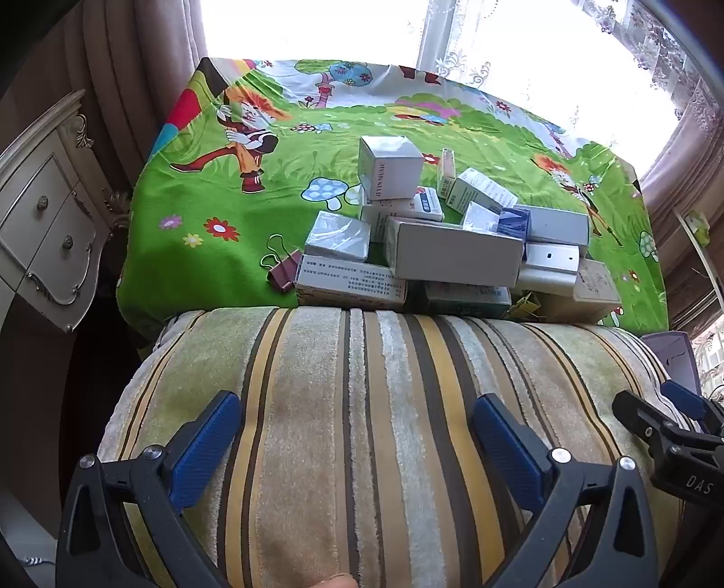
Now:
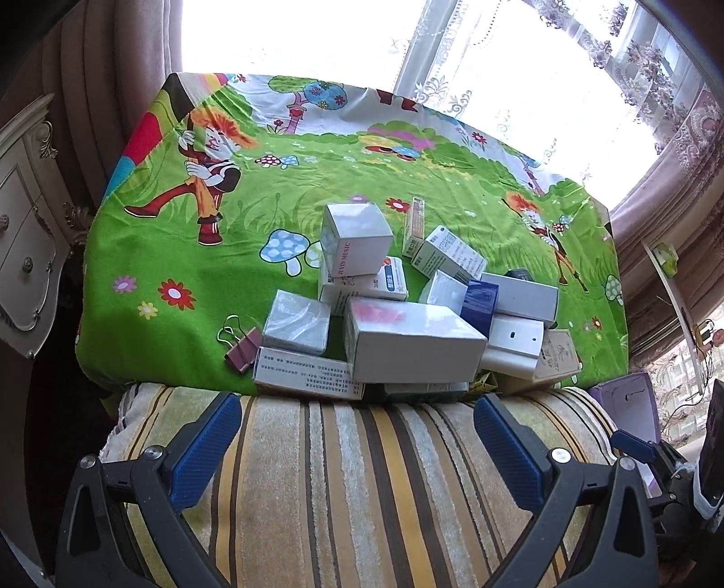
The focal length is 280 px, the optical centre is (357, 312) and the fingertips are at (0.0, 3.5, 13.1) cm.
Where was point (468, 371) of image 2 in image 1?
[508, 275]
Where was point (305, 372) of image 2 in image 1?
[347, 276]
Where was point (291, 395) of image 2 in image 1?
[332, 304]
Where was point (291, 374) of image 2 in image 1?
[333, 277]
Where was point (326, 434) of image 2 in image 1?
[367, 326]
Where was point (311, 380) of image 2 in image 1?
[353, 282]
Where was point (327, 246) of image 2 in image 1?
[364, 182]
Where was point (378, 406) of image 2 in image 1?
[421, 314]
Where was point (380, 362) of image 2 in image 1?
[420, 256]
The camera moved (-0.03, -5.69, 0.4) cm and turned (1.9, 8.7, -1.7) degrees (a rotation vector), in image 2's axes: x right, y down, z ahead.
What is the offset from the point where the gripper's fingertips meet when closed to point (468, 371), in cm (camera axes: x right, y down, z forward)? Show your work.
Same point in image 1: (508, 275)
Lens distortion: too large to triangulate
Depth ~ 17.9 cm
Right of the camera ~ 7.7 cm
Down from the camera ~ 4.0 cm
Offset = (right, down, depth) - fingertips = (7.7, 4.0, 17.9) - (0.0, 3.5, 13.1) = (7.7, 0.5, 4.8) cm
If I closed now, would that point be between the fingertips? no
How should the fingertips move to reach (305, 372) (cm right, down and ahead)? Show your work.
Same point in image 1: (347, 276)
Lens distortion: small
Without the rotation = (347, 276) rotated by (-1.9, -8.7, 1.7) degrees = (305, 284)
Shift in y = 284 - 372 = -88 px
Pixels from centre = 284 - 312 = -28 px
Depth = (focal length * move down - pixels from centre * move ahead) / shift = (280 * (-5.69) - (-28) * 0.4) / (-88) = (-1593.2 - (-11.2)) / (-88) = -1582 / (-88) = 18.0 cm
Right of the camera ~ -3.4 cm
Down from the camera ~ 4.0 cm
Offset = (right, down, depth) - fingertips = (-3.4, 4.0, 18.0) - (0.0, 3.5, 13.1) = (-3.4, 0.5, 4.9) cm
If I closed now, would that point be between the fingertips? no
